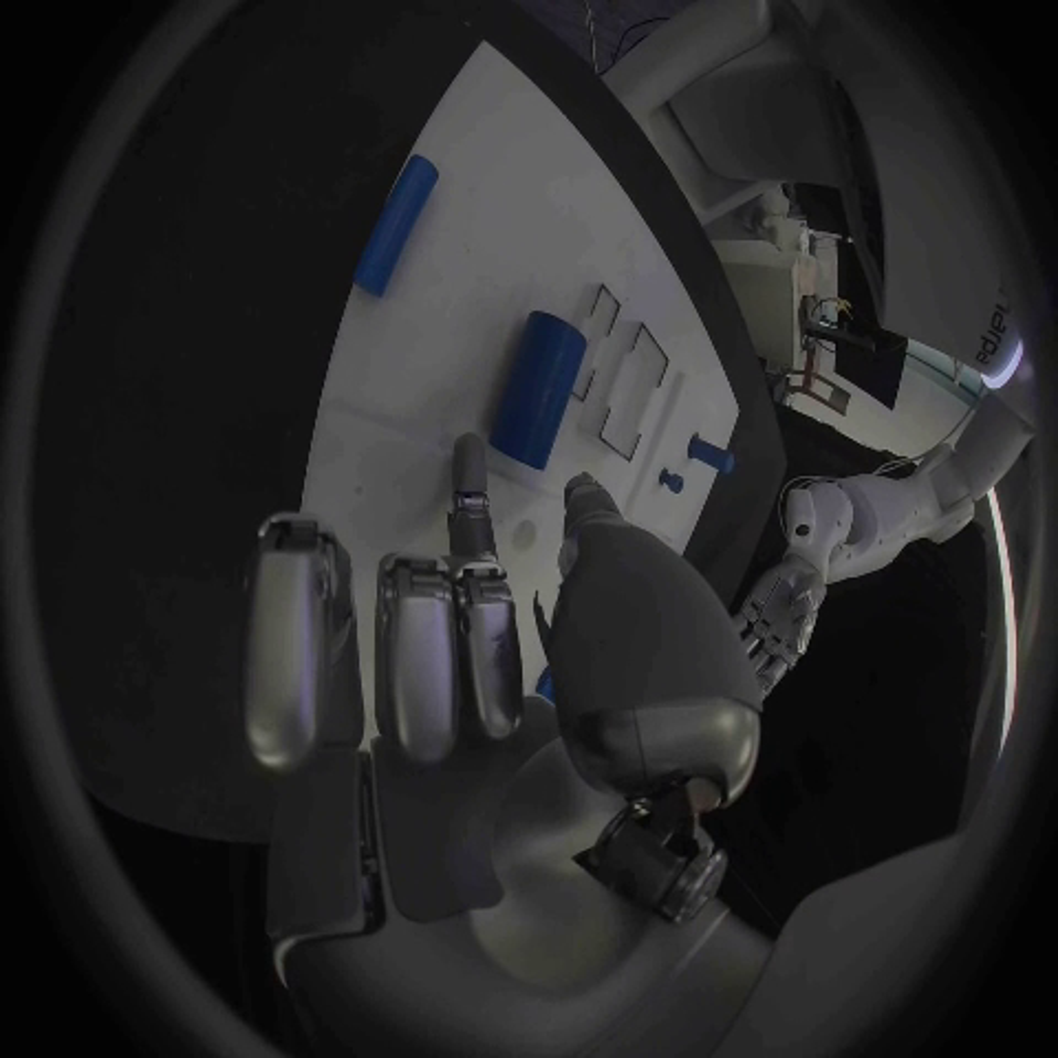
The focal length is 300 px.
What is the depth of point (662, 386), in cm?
20.9
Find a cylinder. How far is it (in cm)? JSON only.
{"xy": [549, 358], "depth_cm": 12.8}
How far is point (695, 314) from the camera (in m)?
0.205
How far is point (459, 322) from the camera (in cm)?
12.9
